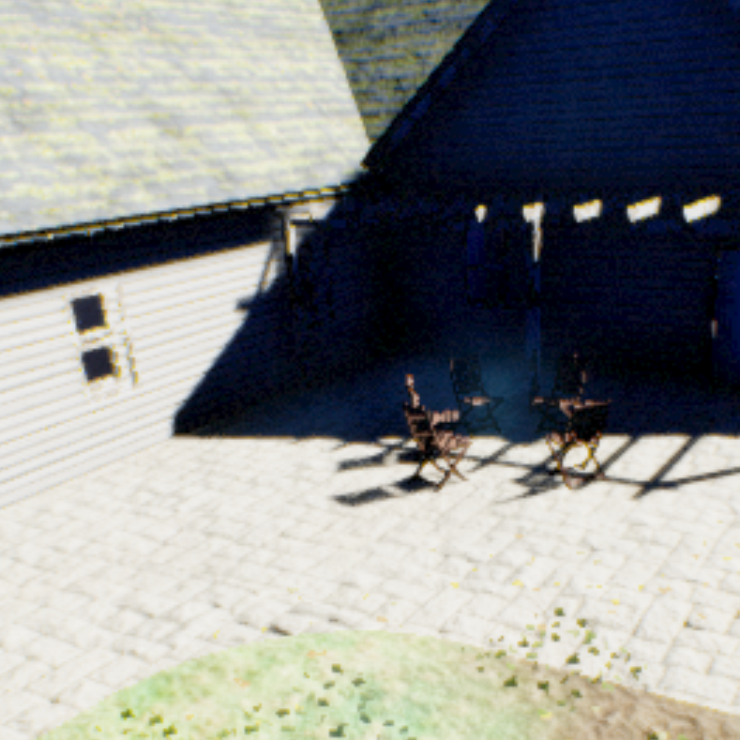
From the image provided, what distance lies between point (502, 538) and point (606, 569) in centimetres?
140

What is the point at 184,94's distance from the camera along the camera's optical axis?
17347 mm

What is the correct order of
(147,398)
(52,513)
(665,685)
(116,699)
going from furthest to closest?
(147,398)
(52,513)
(116,699)
(665,685)

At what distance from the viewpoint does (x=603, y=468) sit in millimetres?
12191

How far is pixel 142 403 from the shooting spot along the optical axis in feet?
47.6

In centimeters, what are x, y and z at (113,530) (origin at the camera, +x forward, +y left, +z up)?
(1154, 322, -210)

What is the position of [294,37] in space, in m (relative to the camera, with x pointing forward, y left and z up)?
(21.77, 1.55, 7.02)

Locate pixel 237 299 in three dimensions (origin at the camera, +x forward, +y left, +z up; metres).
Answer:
(16.13, 2.20, 1.06)

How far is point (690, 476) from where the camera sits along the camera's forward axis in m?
11.6

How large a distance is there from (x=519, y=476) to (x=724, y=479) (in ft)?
8.89

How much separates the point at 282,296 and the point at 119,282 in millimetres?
3668

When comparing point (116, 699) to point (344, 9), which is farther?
point (344, 9)

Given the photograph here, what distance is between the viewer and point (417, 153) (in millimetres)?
18631

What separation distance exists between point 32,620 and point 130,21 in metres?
12.5

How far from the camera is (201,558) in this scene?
413 inches

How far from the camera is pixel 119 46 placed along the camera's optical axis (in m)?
17.4

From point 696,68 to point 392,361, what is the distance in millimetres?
7627

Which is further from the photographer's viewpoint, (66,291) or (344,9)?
(344,9)

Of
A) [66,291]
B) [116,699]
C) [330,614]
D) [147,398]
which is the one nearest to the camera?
[116,699]

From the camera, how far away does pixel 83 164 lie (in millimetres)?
14249

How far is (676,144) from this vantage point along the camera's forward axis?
1571cm

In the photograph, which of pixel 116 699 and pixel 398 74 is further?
pixel 398 74

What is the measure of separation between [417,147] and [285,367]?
5086 millimetres
